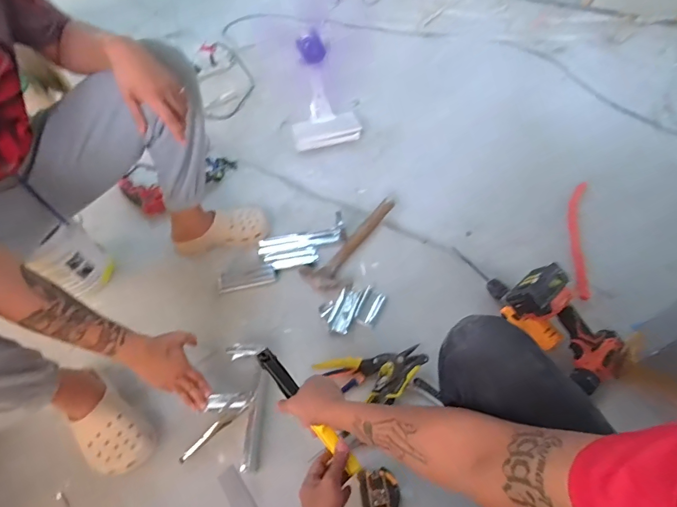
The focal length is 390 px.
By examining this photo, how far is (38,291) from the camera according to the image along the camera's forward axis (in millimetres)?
595

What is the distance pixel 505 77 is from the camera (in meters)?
1.467

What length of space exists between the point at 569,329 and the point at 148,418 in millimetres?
858

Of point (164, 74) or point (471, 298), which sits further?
point (471, 298)

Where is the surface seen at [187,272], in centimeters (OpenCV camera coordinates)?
(-38.1, 4.8, 100.5)

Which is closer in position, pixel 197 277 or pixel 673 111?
pixel 197 277

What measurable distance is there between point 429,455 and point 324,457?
0.811 ft

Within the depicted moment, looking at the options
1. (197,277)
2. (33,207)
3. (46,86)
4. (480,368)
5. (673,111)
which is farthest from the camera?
(46,86)

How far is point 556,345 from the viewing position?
2.553ft

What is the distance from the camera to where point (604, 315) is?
871 mm

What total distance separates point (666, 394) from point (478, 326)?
54.3 centimetres

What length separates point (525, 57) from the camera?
1375 mm

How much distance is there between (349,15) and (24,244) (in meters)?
1.534

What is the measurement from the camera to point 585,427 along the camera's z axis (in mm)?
412

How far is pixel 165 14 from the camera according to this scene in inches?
73.22

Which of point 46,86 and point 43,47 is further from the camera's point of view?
point 46,86

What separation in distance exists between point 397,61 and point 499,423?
1630mm

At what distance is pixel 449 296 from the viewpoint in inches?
34.26

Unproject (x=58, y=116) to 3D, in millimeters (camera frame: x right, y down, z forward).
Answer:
(-528, -260, 753)

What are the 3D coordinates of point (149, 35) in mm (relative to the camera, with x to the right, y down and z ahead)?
(-821, -951, 1720)

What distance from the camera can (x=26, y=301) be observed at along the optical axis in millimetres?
586

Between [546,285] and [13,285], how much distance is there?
89.3 centimetres

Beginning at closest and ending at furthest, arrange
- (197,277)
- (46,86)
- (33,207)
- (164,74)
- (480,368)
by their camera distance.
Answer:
(480,368), (164,74), (33,207), (197,277), (46,86)
